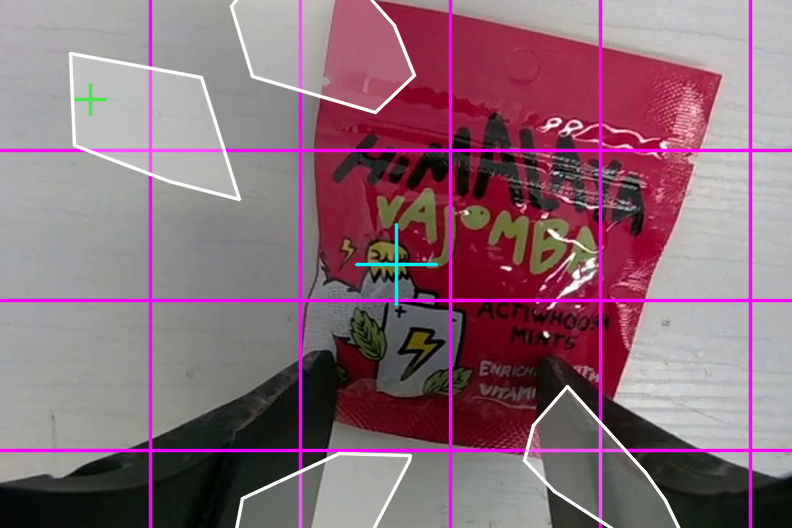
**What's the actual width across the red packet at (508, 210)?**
around 3.0 inches

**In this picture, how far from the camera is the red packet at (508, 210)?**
around 4.8 inches

